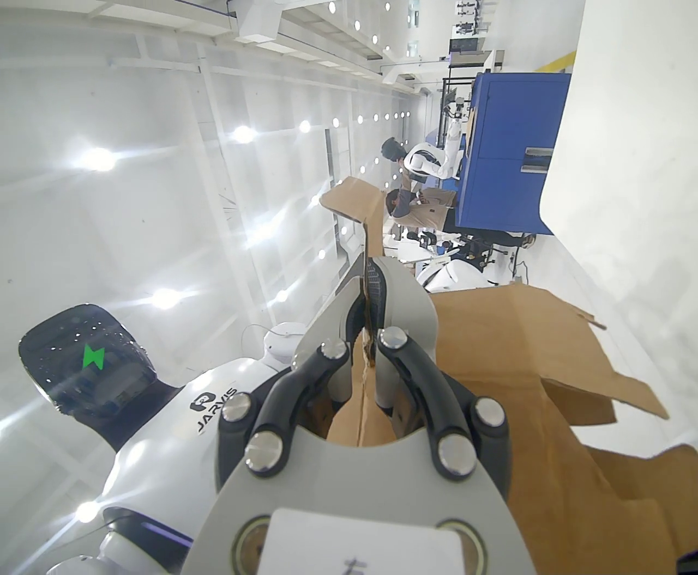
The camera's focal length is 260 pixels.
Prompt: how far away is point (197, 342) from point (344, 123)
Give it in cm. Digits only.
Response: 605.4

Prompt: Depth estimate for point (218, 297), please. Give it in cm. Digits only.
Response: 406.2

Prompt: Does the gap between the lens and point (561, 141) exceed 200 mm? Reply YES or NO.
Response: YES.

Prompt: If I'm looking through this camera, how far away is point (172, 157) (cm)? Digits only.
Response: 338.4

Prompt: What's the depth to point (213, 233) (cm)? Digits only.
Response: 394.7

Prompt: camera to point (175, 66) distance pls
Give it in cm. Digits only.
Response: 326.4

